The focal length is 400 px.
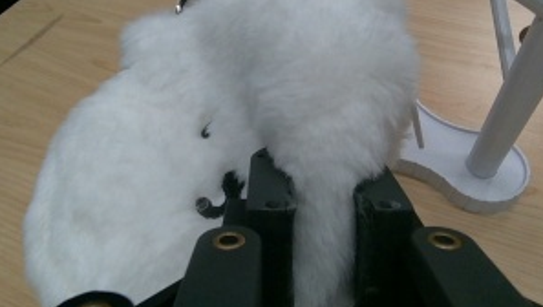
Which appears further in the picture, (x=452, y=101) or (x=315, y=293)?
(x=452, y=101)

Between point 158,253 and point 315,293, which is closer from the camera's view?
point 315,293

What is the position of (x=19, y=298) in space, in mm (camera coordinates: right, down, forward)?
(-161, 93, 254)

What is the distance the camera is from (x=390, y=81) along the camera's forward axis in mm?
98

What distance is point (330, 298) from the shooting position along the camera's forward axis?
84mm

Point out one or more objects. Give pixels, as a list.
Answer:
- plush [260, 121]

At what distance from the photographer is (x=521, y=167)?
25.5 centimetres

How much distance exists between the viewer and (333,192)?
8.8 cm

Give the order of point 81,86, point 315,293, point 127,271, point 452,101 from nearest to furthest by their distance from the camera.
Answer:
point 315,293 → point 127,271 → point 452,101 → point 81,86

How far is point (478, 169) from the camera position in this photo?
0.818 ft

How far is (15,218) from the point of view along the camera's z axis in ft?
0.953

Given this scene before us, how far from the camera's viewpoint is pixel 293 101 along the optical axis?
9.5 cm

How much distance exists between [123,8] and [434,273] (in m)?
0.456

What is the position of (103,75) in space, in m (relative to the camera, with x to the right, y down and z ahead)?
(-0.157, -0.073, 0.375)

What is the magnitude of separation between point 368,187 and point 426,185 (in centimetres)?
20.2

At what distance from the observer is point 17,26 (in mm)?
438

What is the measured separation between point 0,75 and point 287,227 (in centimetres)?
42.0

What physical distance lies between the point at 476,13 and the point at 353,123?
35.5 cm
